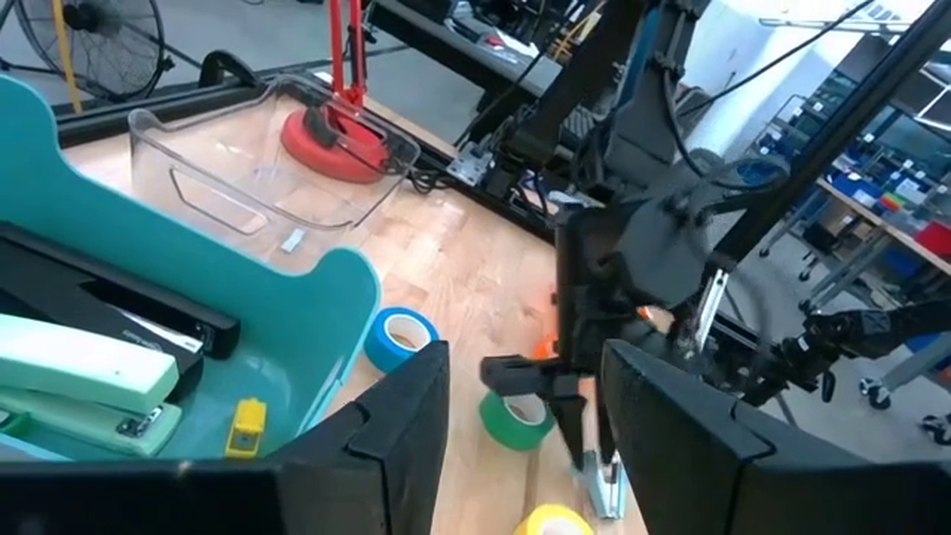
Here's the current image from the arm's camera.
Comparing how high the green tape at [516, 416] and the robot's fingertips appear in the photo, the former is lower.
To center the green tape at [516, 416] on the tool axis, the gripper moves 2.0 cm right and 19.4 cm down.
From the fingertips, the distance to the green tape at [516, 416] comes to 30.8 cm.
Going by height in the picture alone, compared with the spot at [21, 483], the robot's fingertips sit higher.
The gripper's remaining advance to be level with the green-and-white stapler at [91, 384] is 10.6 cm.
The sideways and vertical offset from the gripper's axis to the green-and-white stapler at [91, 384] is 20.3 cm left and 7.8 cm down.
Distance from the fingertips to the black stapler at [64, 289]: 31.3 cm.
